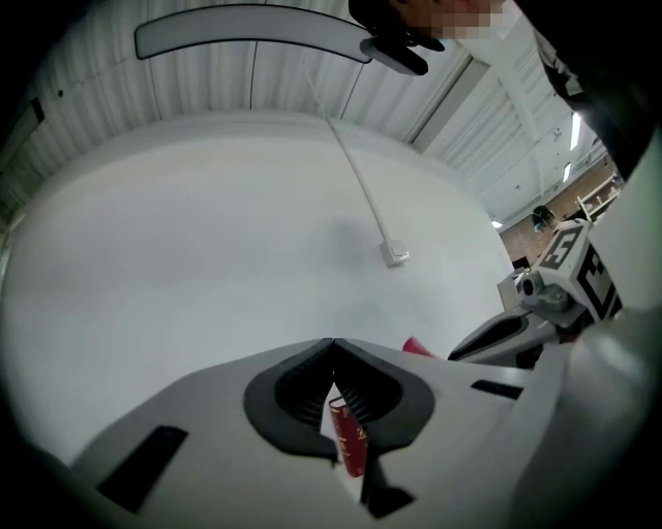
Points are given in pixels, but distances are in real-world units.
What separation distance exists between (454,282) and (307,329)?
69.2 cm

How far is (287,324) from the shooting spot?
35.3 centimetres

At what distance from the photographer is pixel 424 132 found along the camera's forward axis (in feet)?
3.537

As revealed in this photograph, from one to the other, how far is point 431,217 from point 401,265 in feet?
1.440

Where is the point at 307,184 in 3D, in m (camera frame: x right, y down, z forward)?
(-0.095, -0.300, 0.555)

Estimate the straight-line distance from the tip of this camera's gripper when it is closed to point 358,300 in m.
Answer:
0.342

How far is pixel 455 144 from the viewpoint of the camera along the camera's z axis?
1.207 metres

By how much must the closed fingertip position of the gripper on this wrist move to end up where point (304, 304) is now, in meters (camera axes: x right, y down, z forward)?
(-0.080, 0.053, 0.277)

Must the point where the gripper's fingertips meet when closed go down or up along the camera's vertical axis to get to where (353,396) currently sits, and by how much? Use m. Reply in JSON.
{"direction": "down", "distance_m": 0.033}

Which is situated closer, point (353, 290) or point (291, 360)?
point (291, 360)

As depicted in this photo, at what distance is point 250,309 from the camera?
339 millimetres

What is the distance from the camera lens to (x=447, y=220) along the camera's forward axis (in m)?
0.818

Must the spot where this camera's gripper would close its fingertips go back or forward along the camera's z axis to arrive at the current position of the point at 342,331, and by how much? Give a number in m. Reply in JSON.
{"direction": "forward", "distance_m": 0.281}

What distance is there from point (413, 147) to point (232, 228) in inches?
65.92

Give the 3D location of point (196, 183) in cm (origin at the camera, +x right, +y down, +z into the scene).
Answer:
(-47.6, -27.8, 40.6)

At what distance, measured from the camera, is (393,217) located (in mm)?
637

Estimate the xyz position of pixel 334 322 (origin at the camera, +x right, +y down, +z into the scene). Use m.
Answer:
(0.005, 0.157, 0.392)

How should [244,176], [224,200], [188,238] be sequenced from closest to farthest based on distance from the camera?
[188,238] → [224,200] → [244,176]

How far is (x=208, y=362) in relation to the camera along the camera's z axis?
0.847 feet

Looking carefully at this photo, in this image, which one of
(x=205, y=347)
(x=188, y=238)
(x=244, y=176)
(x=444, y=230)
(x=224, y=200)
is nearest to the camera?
(x=205, y=347)

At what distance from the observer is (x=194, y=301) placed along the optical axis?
0.975 ft

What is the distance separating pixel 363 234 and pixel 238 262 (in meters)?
0.409

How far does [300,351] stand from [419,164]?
57.16 inches

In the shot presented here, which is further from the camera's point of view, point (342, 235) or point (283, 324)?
point (342, 235)

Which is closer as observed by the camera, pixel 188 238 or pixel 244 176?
pixel 188 238

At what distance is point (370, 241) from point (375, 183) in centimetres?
35.6

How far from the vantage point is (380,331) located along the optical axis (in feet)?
1.390
